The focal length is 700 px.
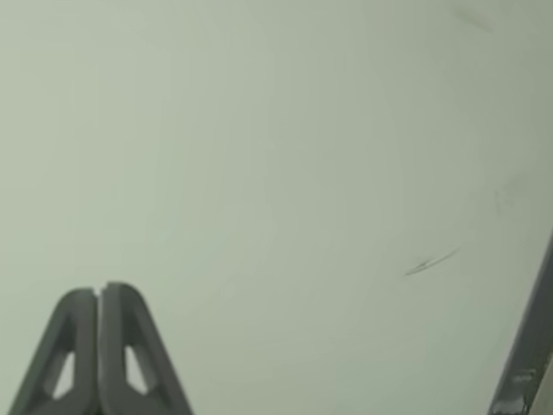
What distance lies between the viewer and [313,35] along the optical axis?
0.722m

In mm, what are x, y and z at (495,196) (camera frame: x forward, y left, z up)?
(849, -225, 8)

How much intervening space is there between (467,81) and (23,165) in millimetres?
450

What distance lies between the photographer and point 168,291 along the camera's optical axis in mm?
808

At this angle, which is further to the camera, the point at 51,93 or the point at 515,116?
the point at 515,116

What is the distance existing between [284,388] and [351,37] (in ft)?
1.425

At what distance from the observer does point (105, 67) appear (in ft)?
2.236

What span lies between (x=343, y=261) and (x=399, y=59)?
0.226 m

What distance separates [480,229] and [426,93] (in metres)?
0.179

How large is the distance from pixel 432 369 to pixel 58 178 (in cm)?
52.9

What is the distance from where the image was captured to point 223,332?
33.59 inches

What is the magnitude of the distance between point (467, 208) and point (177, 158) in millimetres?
323

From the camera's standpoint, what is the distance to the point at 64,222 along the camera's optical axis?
0.740m

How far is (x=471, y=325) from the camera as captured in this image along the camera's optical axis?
92.5cm

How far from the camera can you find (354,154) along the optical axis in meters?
0.788

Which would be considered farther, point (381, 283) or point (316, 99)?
point (381, 283)

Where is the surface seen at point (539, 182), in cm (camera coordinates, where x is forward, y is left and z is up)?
(85.2, -26.8, 2.2)

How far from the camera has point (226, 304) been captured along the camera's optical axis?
2.746 ft

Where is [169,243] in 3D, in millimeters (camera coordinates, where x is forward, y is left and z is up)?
(783, 116, -39)

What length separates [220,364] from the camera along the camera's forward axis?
0.875 m
